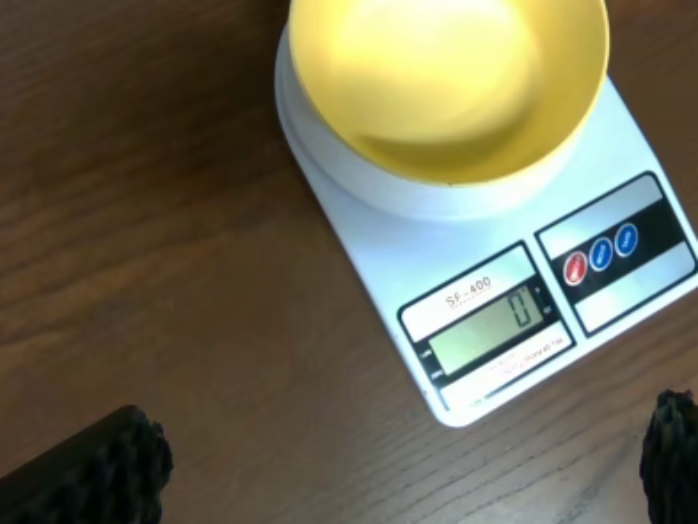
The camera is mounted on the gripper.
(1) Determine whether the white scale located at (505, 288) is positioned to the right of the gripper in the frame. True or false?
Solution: True.
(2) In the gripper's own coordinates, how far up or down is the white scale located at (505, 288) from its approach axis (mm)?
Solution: Down 66 mm.
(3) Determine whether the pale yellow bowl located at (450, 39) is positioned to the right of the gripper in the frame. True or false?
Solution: True.
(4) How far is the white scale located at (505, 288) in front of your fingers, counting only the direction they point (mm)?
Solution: Approximately 155 mm.
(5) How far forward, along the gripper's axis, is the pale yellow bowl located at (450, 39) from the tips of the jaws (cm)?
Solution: Approximately 19.6 cm.
